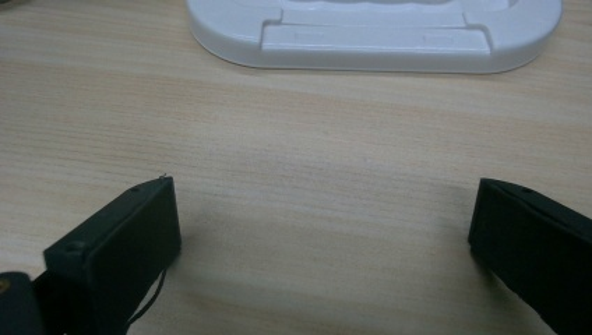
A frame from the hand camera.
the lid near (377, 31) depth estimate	0.128m.
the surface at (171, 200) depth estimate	0.078m.
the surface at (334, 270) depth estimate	0.093m.
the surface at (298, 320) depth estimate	0.087m.
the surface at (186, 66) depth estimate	0.133m.
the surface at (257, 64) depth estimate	0.130m.
